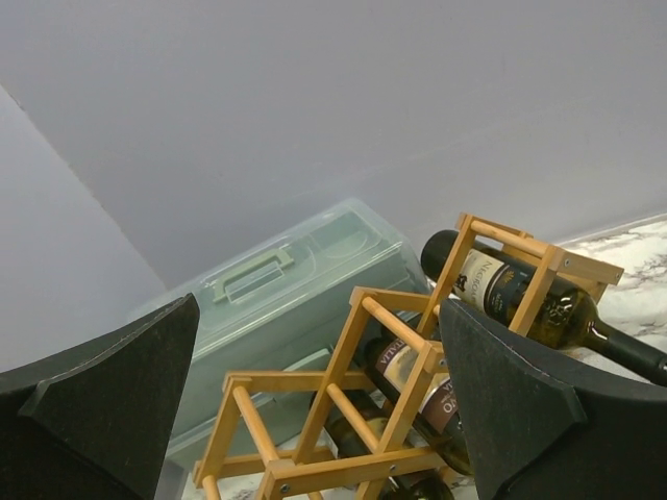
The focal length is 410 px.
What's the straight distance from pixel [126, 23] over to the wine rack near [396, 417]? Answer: 58.3cm
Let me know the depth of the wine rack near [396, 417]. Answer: Its depth is about 34.8cm.
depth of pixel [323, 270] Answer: 53.0cm or so.
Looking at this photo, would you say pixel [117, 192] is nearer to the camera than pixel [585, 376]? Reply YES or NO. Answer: NO.
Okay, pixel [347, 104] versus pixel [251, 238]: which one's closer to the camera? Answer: Looks like pixel [347, 104].
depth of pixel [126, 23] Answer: Close to 53.3cm.
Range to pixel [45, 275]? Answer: Around 52.4cm.
